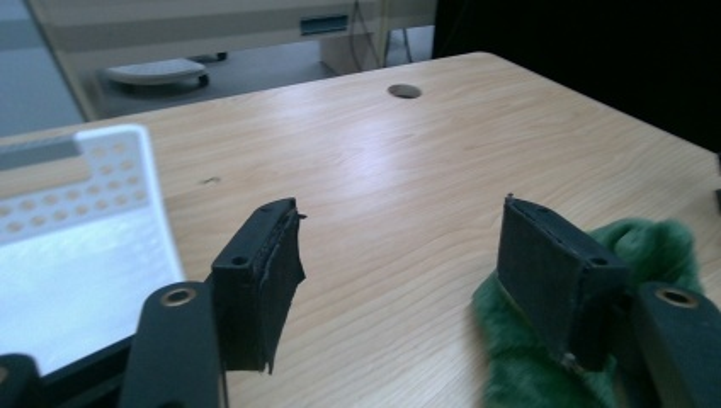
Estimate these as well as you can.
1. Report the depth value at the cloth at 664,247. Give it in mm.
177
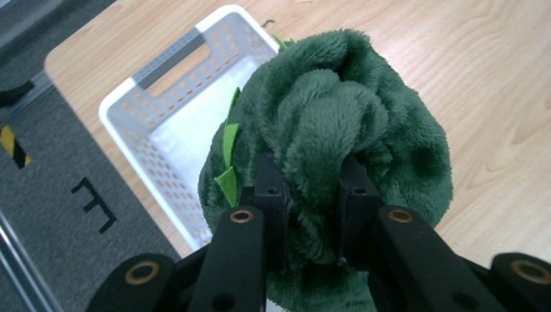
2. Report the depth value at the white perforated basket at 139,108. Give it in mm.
289
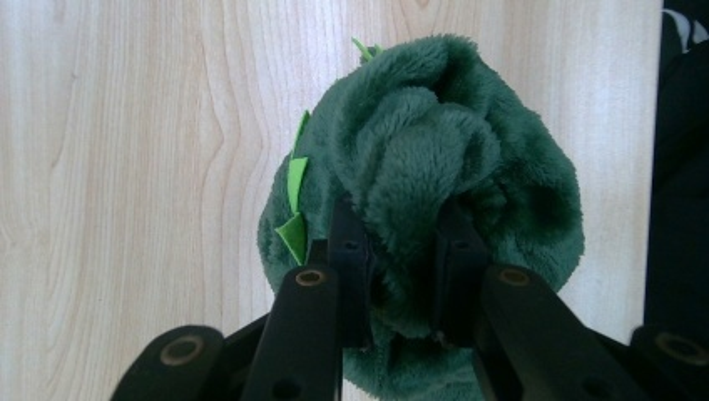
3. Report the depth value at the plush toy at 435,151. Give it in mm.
81
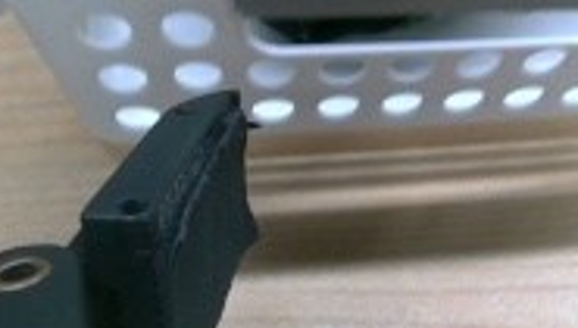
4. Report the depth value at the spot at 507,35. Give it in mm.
176
